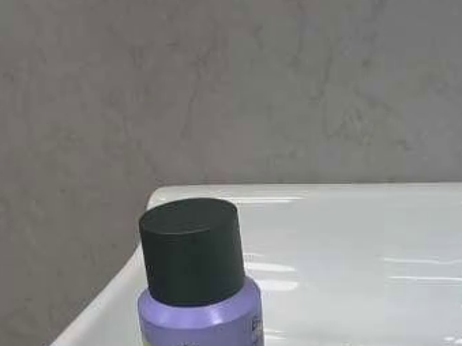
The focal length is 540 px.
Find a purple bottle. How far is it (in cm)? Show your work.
Position in the image: (202, 327)
Opposite edges: (139, 308), (260, 301)
Apparent size = √((260 − 139)² + (308 − 301)²) = 121 px
Real size ≈ 4.2 cm
Distance = focal length × real size / apparent size = 540 × 4.2 / 121 = 18.7 cm
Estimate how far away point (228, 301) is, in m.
0.177
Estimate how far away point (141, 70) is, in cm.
35.6
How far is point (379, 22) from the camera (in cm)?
29.9
